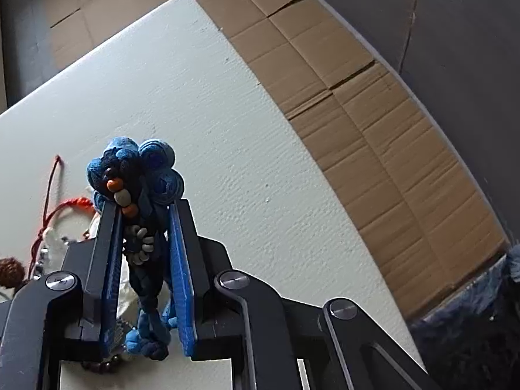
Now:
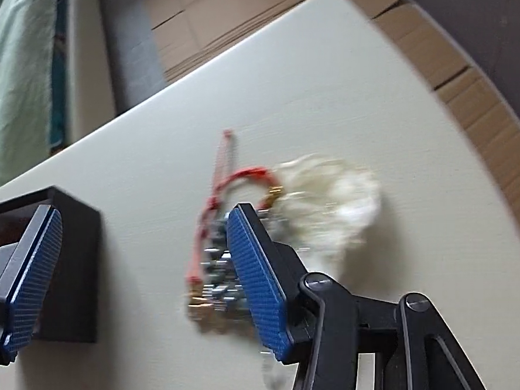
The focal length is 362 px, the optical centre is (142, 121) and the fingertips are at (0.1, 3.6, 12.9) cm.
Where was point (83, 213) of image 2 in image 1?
out of view
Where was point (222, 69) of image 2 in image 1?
[68, 82]
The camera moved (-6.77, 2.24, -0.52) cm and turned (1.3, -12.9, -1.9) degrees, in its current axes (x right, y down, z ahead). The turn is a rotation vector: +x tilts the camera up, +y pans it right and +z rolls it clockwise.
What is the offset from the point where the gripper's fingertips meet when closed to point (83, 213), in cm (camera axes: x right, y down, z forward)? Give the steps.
Same point in image 1: out of view, so can't triangulate
Estimated depth: about 28.5 cm
Right of the camera: about -4.8 cm
Down from the camera: about 7.5 cm
Offset = (right, down, depth) - fingertips = (-4.8, 7.5, 28.5) - (0.1, 3.6, 12.9) = (-4.9, 3.9, 15.6) cm
If I closed now, would that point be between the fingertips? no
